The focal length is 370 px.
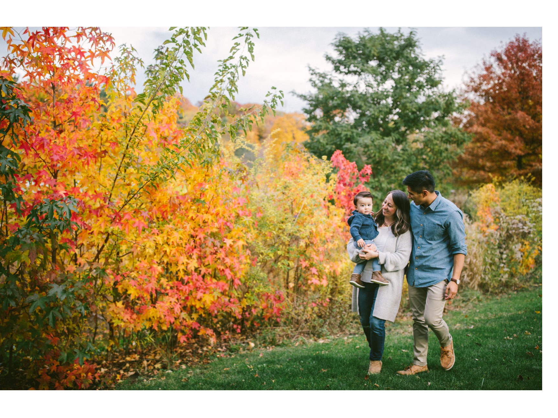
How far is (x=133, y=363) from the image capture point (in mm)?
3826

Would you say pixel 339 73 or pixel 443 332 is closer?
pixel 443 332

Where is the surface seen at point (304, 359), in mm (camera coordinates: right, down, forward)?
(259, 1512, 3749)

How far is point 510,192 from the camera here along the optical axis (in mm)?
8263

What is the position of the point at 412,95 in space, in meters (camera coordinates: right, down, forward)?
(3.55, -3.03, 10.00)

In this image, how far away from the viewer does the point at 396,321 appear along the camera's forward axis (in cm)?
515

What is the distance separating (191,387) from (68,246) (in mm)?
1606

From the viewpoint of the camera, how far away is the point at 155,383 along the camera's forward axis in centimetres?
336

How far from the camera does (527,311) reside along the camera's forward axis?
487 centimetres

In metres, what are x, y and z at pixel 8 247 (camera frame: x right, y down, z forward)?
(-1.95, 0.28, 2.63)

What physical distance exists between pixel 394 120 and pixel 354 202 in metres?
7.93

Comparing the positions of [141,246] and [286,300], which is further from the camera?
[286,300]

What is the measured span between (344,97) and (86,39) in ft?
26.2

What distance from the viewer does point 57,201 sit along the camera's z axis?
8.57 ft

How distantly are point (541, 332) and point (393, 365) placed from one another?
1.81 metres

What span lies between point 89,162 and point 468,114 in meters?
10.8

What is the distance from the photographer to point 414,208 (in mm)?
3054

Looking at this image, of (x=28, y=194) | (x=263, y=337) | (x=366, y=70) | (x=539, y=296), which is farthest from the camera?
(x=366, y=70)

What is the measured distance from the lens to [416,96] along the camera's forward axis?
33.1 ft

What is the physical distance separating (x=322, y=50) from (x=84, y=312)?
4.87m

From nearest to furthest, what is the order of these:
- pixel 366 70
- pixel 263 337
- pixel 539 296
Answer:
pixel 263 337 → pixel 539 296 → pixel 366 70

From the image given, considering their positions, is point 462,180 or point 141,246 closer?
point 141,246

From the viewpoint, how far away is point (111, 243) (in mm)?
3353
